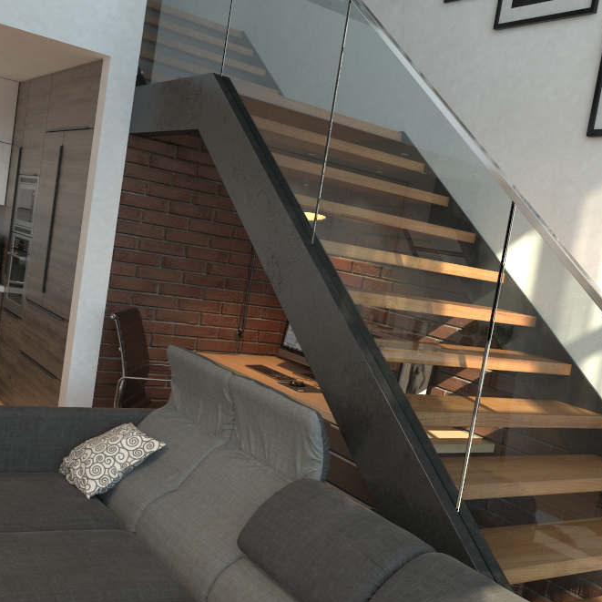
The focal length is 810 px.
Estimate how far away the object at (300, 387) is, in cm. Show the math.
Edge pixels: (280, 382), (321, 392)
Actual size ≈ 23.7 cm
Size in the image = √((321 - 280)² + (392 - 382)²) = 42 px
Distance = focal length × actual size / size in the image = 810 × 23.7 / 42 = 457.1 cm
